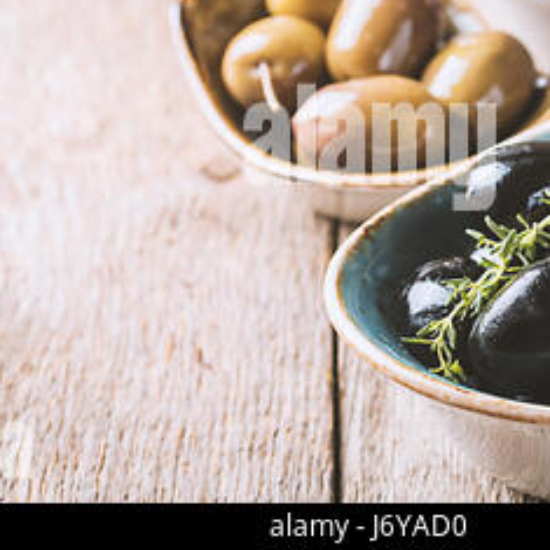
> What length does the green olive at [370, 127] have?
3.2 centimeters
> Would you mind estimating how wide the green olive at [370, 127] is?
2.0 centimeters
